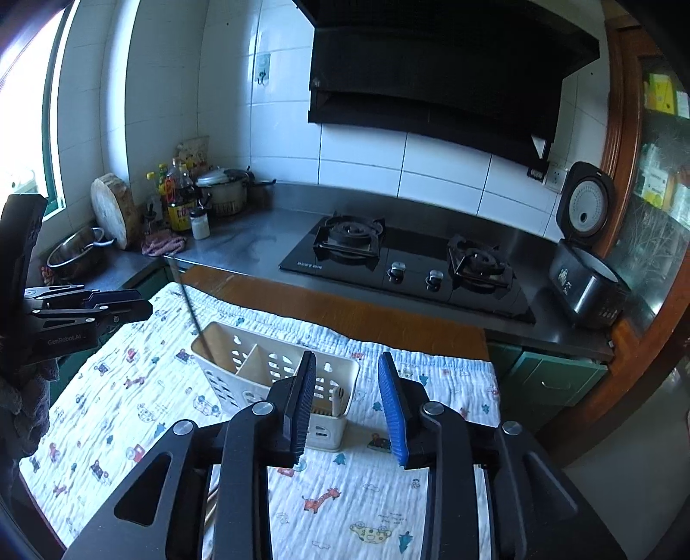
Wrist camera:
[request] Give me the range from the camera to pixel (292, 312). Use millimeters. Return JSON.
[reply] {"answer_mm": 556}
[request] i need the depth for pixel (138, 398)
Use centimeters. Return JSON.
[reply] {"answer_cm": 32.6}
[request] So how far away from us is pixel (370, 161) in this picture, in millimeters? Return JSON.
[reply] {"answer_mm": 924}
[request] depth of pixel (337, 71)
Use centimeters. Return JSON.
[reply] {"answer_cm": 66.7}
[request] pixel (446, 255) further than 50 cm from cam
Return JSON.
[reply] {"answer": true}
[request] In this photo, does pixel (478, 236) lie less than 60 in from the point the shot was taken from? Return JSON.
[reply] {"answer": true}
